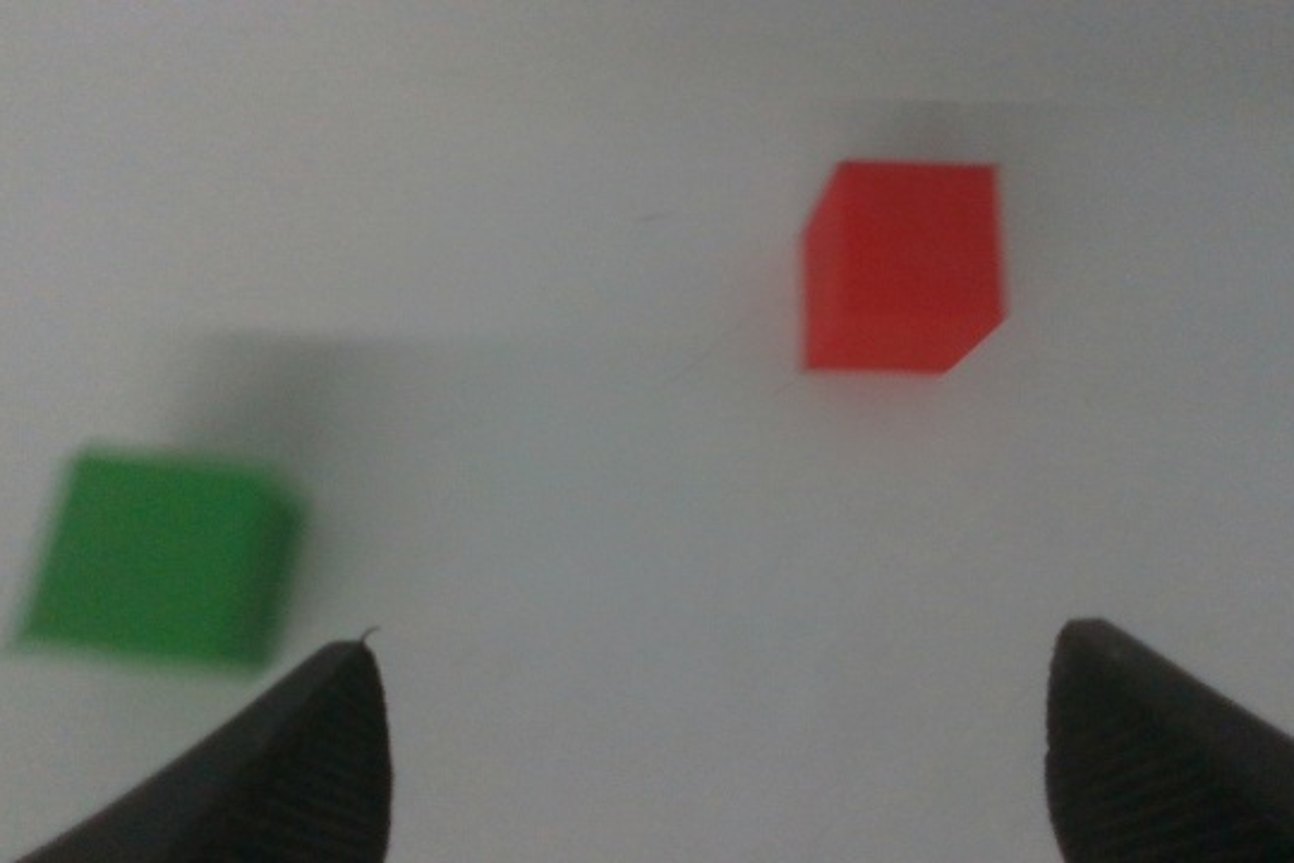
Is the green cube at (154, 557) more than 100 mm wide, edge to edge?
no
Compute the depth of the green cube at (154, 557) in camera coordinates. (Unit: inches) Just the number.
11.0
